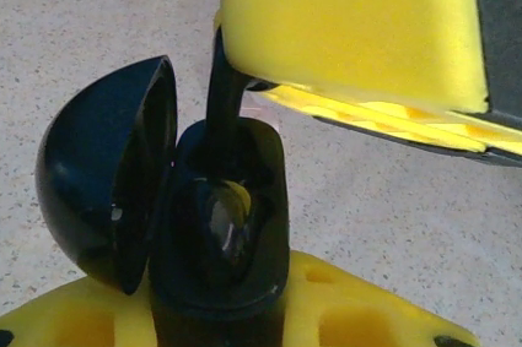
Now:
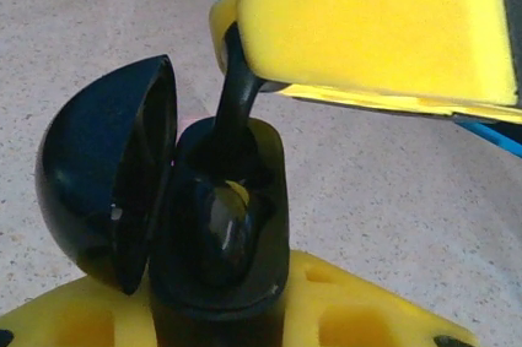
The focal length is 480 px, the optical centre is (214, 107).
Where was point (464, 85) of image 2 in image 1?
moved
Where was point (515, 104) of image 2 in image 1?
moved
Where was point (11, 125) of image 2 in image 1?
[61, 99]
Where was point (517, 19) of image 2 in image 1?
moved
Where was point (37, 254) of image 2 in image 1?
hidden
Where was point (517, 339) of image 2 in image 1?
out of view
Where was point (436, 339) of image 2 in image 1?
on the gripper
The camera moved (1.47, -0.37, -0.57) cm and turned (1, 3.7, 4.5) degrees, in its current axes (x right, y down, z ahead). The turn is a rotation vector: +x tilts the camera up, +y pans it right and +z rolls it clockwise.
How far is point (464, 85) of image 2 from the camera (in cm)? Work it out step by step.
In image 1: it moved, so can't triangulate
Estimated depth ≈ 6.5 cm
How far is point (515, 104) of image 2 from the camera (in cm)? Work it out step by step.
In image 1: it moved, so can't triangulate
Estimated depth ≈ 6.6 cm
